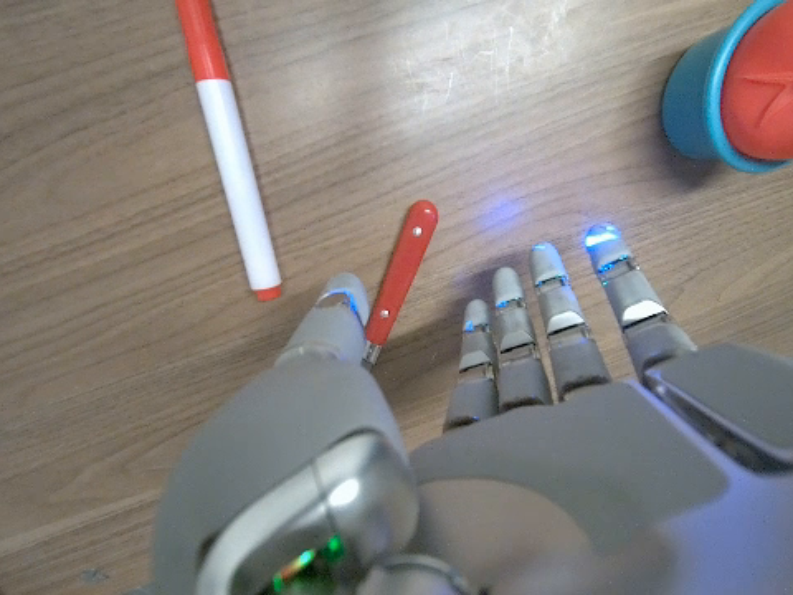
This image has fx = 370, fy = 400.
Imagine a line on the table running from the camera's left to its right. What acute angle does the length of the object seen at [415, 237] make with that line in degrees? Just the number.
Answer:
67
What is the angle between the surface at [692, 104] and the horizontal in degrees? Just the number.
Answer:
77
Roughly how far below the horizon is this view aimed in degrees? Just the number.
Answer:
73
